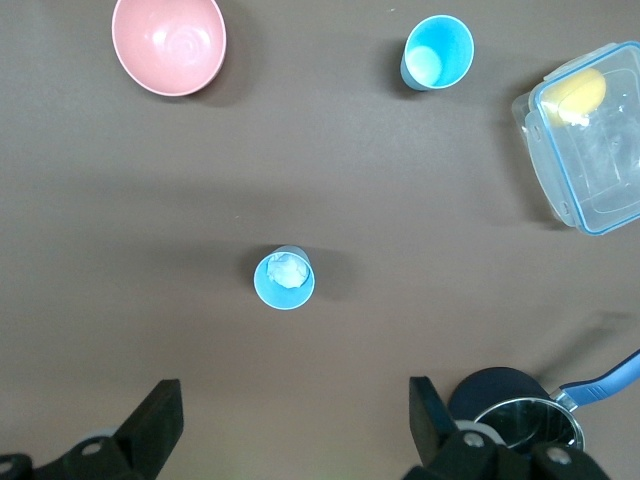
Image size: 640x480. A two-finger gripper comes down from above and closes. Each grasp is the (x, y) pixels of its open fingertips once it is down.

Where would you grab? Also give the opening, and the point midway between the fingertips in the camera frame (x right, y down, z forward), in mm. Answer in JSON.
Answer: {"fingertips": [[256, 260], [317, 279]], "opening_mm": 90, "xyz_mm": [-49, 40, 546]}

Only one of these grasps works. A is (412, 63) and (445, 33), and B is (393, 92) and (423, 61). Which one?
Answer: B

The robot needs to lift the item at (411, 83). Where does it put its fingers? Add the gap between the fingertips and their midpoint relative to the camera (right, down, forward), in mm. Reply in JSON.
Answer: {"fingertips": [[399, 85], [417, 70]], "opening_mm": 27, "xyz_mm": [105, -199, 467]}

